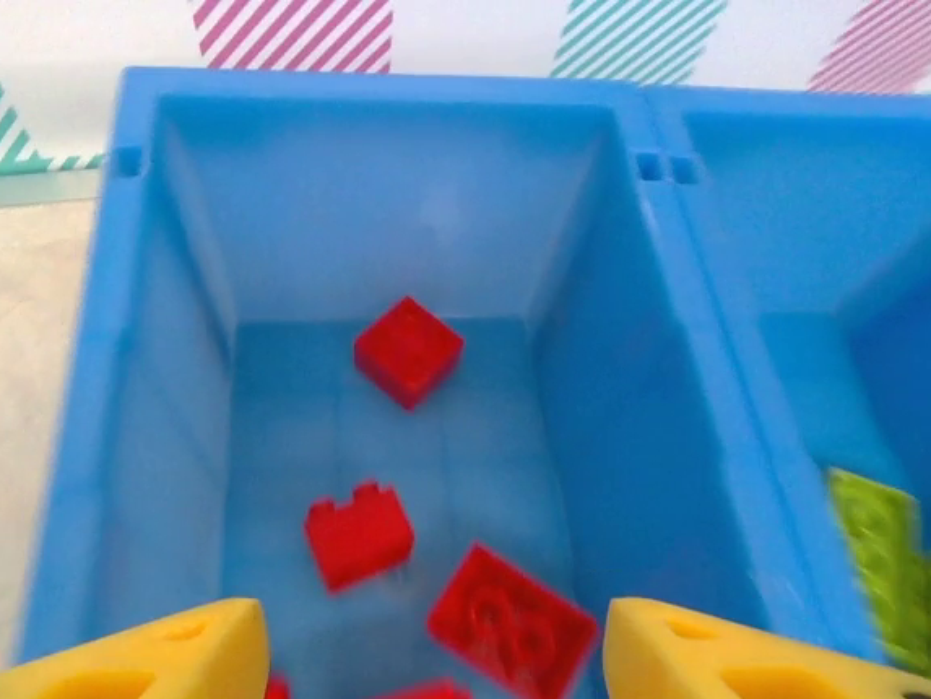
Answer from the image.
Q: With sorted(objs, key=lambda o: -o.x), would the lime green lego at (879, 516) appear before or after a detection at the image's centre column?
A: before
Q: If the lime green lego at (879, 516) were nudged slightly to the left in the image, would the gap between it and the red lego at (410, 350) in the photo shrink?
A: yes
